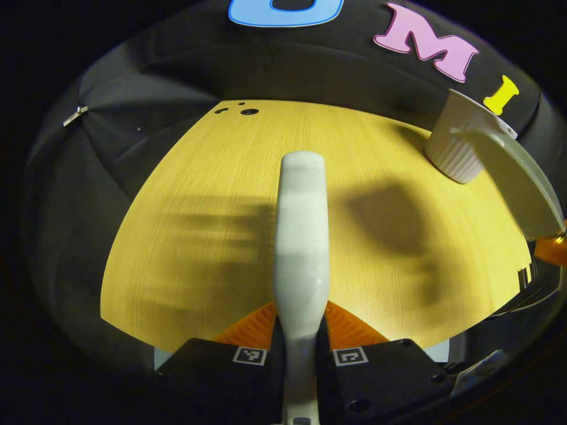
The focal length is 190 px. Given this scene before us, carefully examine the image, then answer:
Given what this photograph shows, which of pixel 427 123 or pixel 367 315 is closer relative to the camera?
pixel 367 315

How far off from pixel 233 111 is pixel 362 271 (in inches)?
20.80

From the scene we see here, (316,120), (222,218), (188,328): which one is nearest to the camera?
(188,328)

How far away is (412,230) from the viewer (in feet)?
0.775

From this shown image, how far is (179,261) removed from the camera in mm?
203

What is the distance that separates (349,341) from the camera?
0.073m

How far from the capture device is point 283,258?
0.348 ft

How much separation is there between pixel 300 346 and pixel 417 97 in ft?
2.339

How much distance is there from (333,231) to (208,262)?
16.2cm

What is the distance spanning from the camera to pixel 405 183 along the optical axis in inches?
11.62

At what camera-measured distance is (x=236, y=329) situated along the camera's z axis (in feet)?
0.296

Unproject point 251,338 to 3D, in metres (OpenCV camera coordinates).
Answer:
(-0.019, 0.078, 0.081)

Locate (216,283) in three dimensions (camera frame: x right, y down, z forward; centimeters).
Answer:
(-7.7, 9.0, 19.1)

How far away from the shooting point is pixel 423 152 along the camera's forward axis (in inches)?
14.74

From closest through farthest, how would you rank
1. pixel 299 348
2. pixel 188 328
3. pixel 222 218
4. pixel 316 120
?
pixel 299 348, pixel 188 328, pixel 222 218, pixel 316 120

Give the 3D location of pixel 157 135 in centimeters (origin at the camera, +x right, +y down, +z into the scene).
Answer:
(-42.5, -29.1, 47.7)

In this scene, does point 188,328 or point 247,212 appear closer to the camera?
point 188,328

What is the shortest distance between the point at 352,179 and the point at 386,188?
64 mm

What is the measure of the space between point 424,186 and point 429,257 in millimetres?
172

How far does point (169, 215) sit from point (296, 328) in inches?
9.53

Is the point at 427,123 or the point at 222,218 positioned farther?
the point at 427,123

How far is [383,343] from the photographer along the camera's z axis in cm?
6.1

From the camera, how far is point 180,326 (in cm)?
15.4
